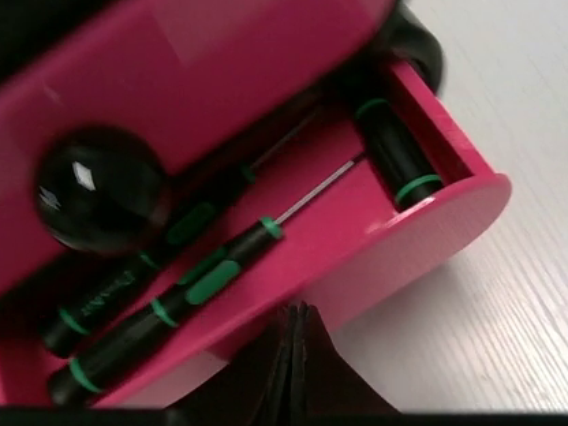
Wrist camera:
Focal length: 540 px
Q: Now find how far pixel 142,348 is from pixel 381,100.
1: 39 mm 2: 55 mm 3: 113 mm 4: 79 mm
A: 3
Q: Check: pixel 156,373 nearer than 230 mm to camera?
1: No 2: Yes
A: 2
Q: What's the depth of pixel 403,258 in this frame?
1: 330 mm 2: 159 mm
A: 2
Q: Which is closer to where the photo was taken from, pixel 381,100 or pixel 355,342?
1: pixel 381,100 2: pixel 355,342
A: 1
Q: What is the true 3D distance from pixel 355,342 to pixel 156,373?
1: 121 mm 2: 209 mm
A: 1
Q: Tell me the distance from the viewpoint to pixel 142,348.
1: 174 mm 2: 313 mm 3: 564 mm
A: 1
